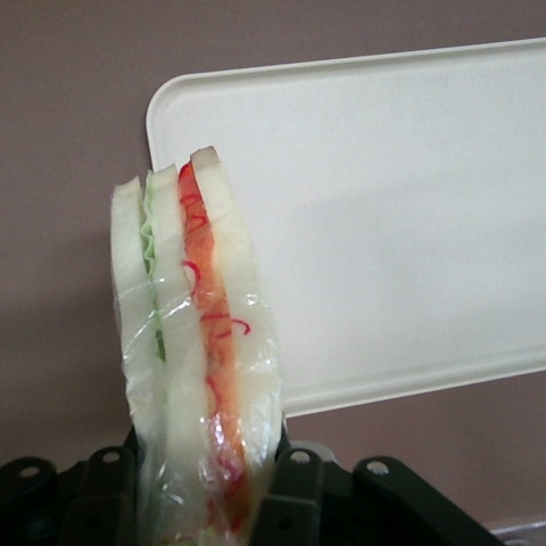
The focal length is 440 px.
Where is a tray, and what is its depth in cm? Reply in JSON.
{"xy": [414, 217], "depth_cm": 35.3}
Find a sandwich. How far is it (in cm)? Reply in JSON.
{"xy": [193, 341], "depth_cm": 13.3}
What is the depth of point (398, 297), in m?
0.361
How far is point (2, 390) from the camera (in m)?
0.337
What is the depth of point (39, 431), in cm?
34.5
